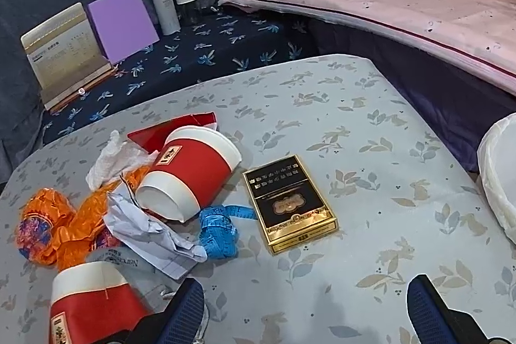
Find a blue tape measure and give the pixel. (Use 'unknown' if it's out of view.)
(220, 230)
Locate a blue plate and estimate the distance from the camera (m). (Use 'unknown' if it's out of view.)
unknown
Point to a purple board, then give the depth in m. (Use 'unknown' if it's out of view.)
(123, 22), 0.74m
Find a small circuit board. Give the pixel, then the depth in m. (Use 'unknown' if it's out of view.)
unknown
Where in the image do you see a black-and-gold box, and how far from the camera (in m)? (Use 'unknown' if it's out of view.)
(291, 204), 0.26m
